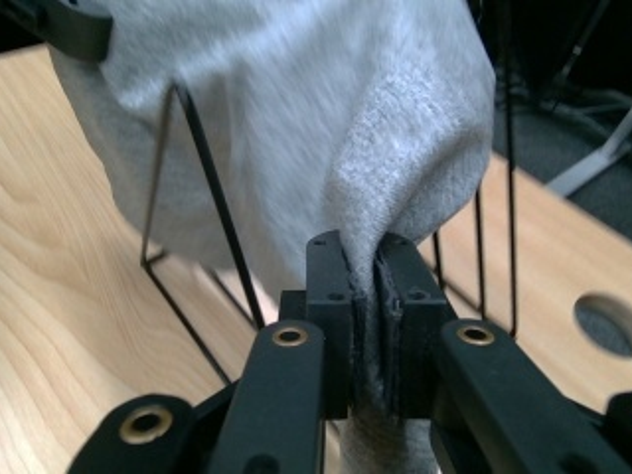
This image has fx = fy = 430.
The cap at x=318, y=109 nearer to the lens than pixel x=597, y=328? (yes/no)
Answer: yes
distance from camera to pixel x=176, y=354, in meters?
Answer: Somewhere near 0.250 meters.
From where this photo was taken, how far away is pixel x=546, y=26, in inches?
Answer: 62.1 inches, roughly.
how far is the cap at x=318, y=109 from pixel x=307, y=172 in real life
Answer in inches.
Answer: 0.9 inches
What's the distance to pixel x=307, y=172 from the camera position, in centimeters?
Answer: Close to 15.0 centimeters.
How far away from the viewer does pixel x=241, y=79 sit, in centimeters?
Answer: The camera is 15.2 centimeters from pixel x=241, y=79.
